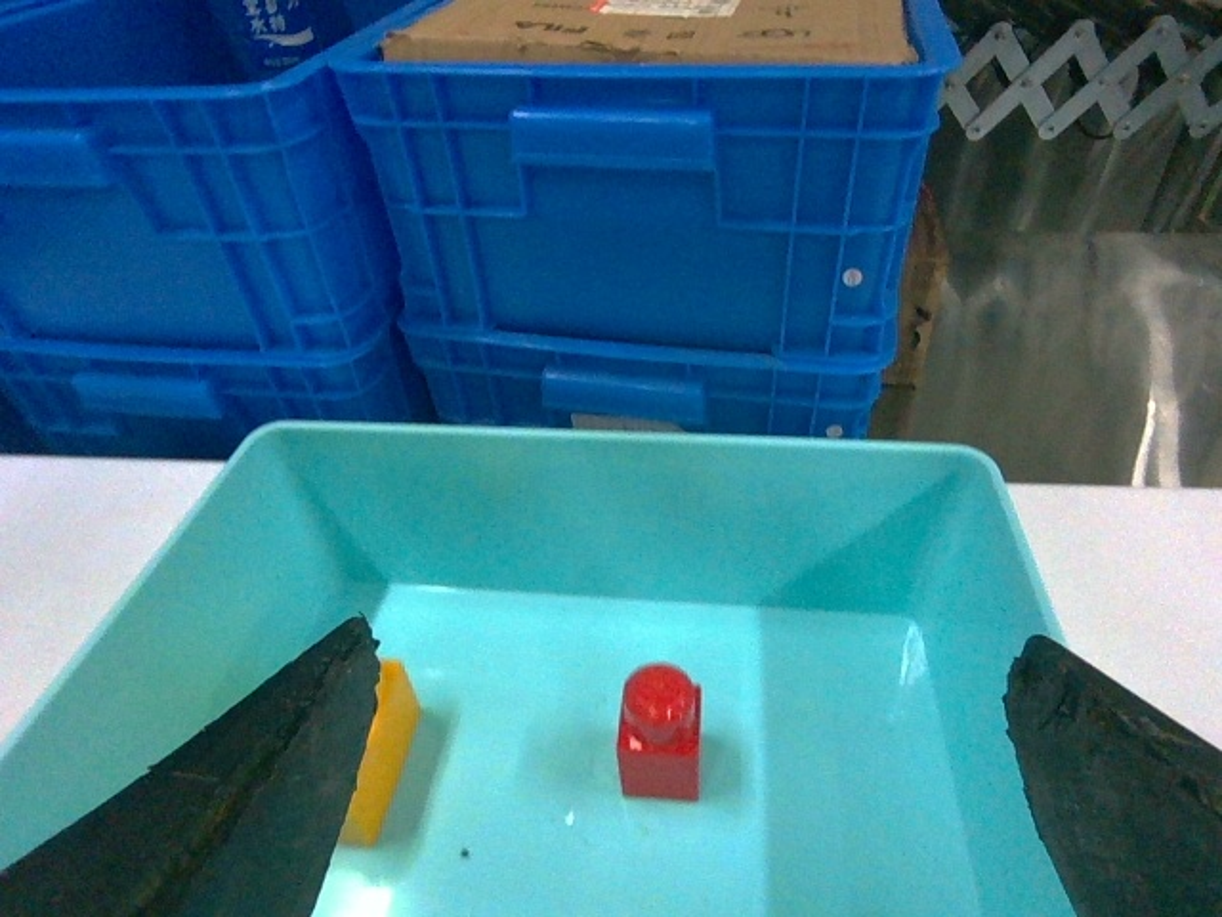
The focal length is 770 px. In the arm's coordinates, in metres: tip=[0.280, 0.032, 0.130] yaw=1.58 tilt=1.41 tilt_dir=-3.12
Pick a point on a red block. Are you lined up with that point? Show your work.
Red block: at (659, 730)
Spot straight below the gripper: below the image
Error right in the image ≈ -0.008 m
Error up in the image ≈ 0.091 m
Image right, in the arm's axes = (cos(yaw), sin(yaw)) = (cos(1.58), sin(1.58)) = (-0.009, 1.000)
Image up, in the arm's axes = (-sin(yaw), cos(yaw)) = (-1.000, -0.009)
Move = error right * image right + error up * image up = -0.008 * (-0.009, 1.000) + 0.091 * (-1.000, -0.009) = (-0.091, -0.009) m
Goal = tip + move = (0.280, 0.032) + (-0.091, -0.009) = (0.189, 0.023) m
Distance to move = sqrt((-0.091)^2 + (-0.009)^2) = 0.091 m
Lined up (within 0.02 m)? 0.091 >= 0.02, so no
